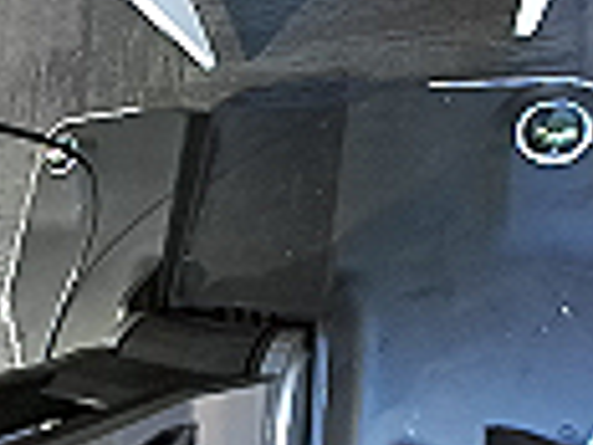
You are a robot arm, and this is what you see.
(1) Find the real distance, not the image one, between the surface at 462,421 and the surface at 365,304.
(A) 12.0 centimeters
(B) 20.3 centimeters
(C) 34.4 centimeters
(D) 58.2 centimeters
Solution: (A)
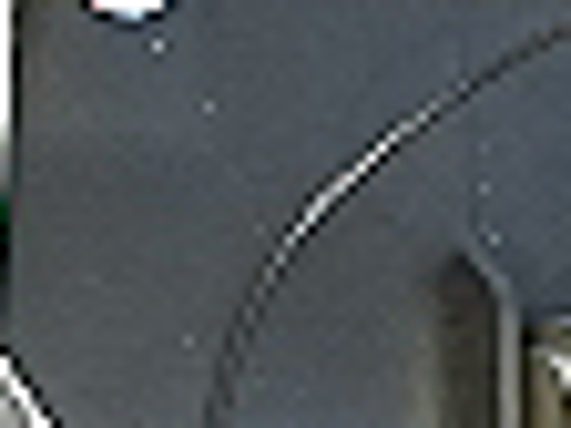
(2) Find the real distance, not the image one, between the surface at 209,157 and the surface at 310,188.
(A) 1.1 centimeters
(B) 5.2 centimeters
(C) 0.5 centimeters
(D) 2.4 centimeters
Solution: (B)
